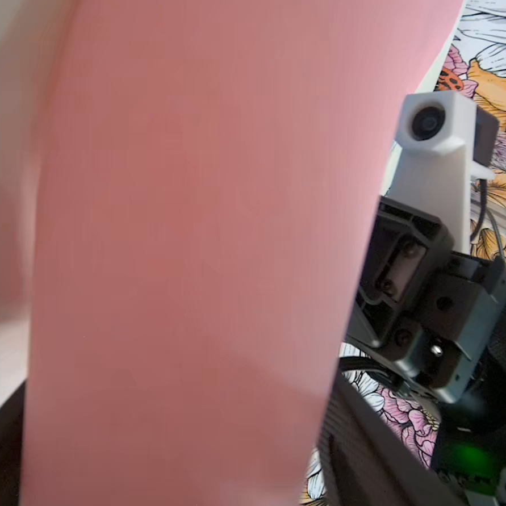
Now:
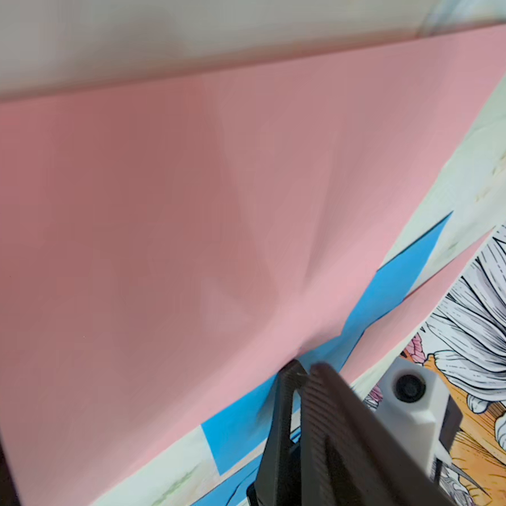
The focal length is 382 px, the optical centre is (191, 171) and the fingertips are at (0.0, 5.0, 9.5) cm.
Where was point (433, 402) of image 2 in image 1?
[456, 126]
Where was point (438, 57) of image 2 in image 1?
out of view
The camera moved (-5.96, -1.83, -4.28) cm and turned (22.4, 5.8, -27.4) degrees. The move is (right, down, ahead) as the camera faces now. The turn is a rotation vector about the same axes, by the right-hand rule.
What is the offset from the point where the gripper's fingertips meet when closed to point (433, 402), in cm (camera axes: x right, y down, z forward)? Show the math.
In image 1: (456, 126)
Lens distortion: small
With the camera's turn undone = (456, 126) rotated by (-22.4, -5.8, 27.4) degrees = (380, 396)
Shift in x = 380 − 433 = -53 px
Pixels from centre = 380 − 191 = 189 px
Depth = (focal length × move right − pixels from centre × move ahead) / shift = (382 × (-5.96) − 189 × (-4.28)) / (-53) = (-2276.72 − (-808.92)) / (-53) = -1467.8 / (-53) = 27.7 cm
Right of the camera ≈ 17.6 cm
Down from the camera ≈ 15.8 cm
Offset = (right, down, depth) − fingertips = (17.6, 15.8, 27.7) − (0.0, 5.0, 9.5) = (17.6, 10.8, 18.2) cm
If I closed now, would that point be between the fingertips? no
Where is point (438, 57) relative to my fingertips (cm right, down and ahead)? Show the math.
In image 1: out of view, so can't triangulate
Depth ≈ 9.6 cm
Right of the camera ≈ 6.3 cm
Down from the camera ≈ -2.7 cm
Offset = (right, down, depth) − fingertips = (6.3, -2.7, 9.6) − (0.0, 5.0, 9.5) = (6.3, -7.7, 0.1) cm
If I closed now, would that point be between the fingertips? no
